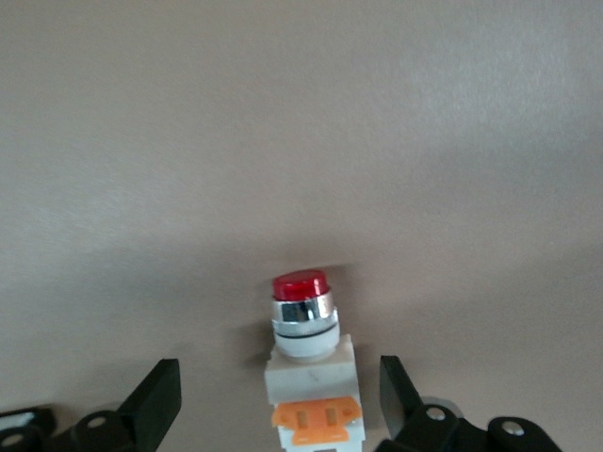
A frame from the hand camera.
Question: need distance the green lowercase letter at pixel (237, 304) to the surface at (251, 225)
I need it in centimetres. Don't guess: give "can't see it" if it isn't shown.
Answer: can't see it

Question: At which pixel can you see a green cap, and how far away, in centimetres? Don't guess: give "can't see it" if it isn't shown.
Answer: can't see it

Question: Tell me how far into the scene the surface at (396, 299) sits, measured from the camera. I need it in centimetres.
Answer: 16.9cm

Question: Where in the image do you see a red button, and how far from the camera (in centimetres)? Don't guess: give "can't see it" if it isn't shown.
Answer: (303, 363), 15.9cm

